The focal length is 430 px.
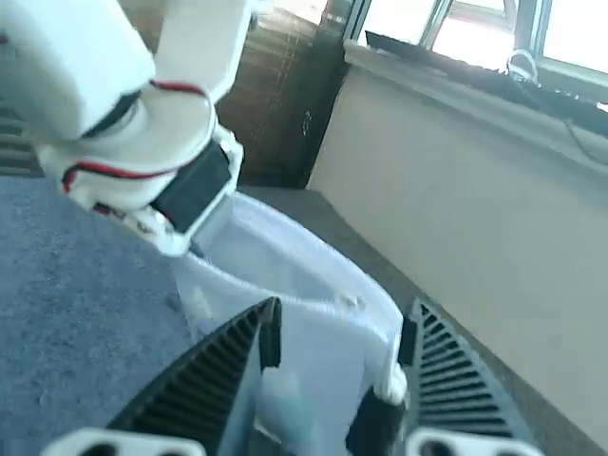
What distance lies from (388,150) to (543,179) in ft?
0.829

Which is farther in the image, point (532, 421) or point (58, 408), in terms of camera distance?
point (532, 421)

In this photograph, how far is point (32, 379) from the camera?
0.978 ft

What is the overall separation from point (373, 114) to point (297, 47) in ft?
0.564

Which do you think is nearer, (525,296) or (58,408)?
(58,408)

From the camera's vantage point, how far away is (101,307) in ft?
1.224

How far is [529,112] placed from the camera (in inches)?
20.04

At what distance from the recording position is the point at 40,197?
482 millimetres

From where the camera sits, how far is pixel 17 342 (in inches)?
12.50

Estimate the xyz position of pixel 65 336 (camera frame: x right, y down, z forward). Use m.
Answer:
(-0.196, 0.085, 0.336)

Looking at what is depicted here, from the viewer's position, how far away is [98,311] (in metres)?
0.369

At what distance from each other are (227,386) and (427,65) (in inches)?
24.54

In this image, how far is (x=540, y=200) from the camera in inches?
19.92

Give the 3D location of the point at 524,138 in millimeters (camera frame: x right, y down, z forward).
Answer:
(251, -109, 518)

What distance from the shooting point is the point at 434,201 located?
0.622 metres

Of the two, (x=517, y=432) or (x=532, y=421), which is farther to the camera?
(x=532, y=421)

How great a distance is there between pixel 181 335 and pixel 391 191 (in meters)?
0.417
